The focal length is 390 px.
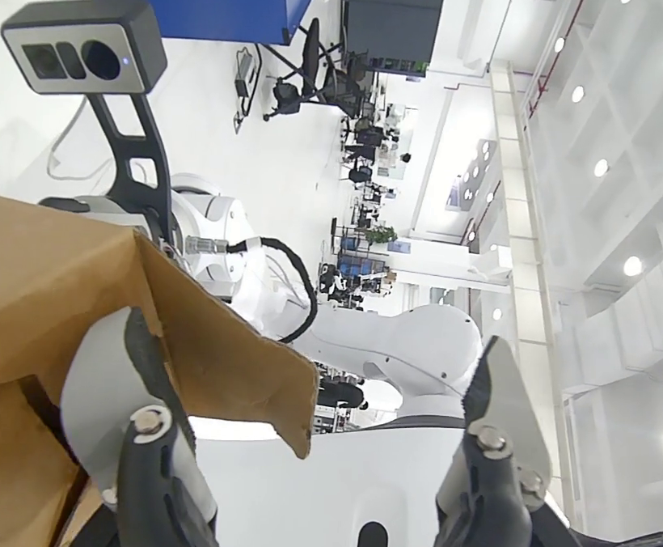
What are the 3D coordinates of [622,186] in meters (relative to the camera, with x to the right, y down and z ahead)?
(4.127, -1.245, 5.656)

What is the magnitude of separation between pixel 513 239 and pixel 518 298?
3.485 feet

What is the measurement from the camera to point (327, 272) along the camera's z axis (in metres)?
7.106

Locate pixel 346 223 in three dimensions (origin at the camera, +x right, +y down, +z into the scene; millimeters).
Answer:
(286, -937, 7698)

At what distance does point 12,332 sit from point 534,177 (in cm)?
829.7

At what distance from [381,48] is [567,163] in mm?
3674

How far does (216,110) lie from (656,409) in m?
5.539

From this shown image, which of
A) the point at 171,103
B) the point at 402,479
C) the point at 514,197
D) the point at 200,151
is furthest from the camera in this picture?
the point at 514,197

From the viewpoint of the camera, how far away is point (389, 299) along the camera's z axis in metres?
7.743

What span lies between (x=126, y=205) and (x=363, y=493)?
0.895 ft

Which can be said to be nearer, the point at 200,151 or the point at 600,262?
the point at 200,151

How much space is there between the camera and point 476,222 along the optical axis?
781.5 centimetres

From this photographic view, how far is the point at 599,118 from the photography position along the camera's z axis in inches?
243.20

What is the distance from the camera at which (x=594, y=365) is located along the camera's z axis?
5.359m

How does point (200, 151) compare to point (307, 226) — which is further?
point (307, 226)

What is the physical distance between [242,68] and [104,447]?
3097 millimetres

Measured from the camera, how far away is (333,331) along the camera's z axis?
1.571ft

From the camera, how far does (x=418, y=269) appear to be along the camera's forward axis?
25.325 ft

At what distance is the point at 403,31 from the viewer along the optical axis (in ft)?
17.221

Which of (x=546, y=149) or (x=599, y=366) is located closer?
(x=599, y=366)

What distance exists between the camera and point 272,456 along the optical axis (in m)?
0.357

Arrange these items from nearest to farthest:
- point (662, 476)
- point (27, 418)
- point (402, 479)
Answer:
point (27, 418)
point (402, 479)
point (662, 476)

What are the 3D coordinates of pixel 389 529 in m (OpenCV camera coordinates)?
(0.043, 0.188, 0.260)
